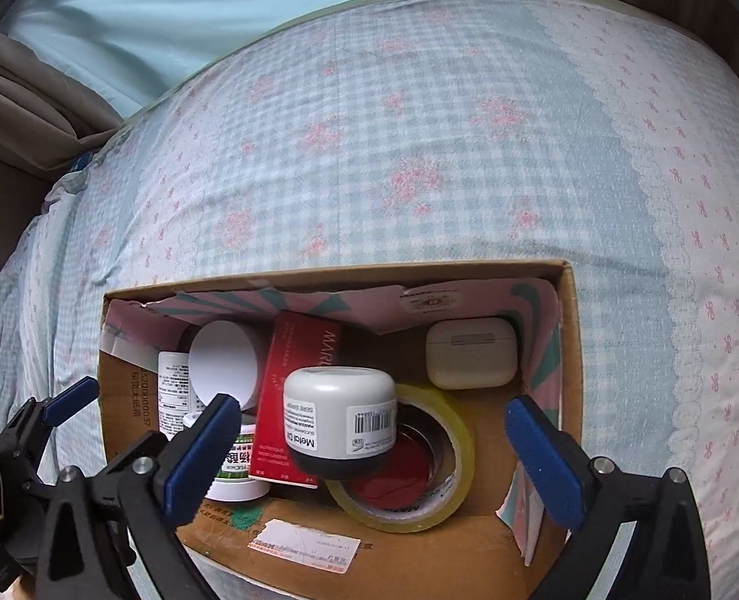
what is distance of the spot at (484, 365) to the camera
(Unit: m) 0.18 m
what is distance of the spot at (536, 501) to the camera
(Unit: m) 0.10 m
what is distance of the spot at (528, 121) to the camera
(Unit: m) 0.21 m
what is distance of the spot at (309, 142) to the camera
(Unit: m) 0.27 m
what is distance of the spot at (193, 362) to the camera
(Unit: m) 0.21 m
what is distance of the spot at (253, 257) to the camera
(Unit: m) 0.26 m
